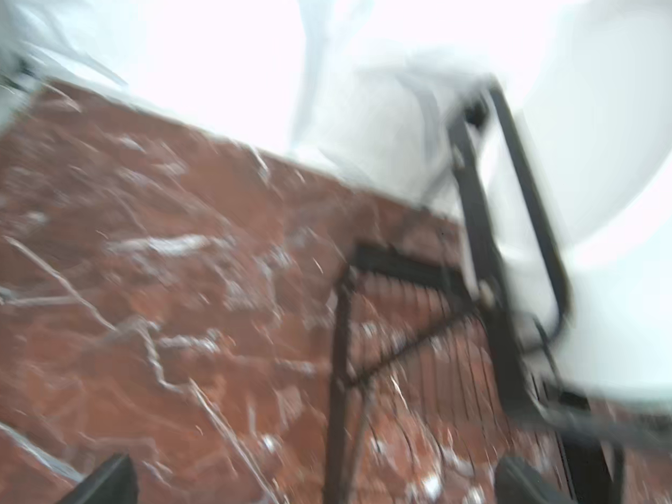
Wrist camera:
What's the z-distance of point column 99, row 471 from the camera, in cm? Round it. Estimated at 8 cm.
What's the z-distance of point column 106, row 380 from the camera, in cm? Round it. Estimated at 31 cm.
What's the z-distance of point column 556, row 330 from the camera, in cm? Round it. Estimated at 17 cm.
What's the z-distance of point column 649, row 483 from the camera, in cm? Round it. Estimated at 46 cm.
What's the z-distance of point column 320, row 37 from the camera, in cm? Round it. Estimated at 45 cm.
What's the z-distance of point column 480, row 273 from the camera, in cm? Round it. Estimated at 20 cm.
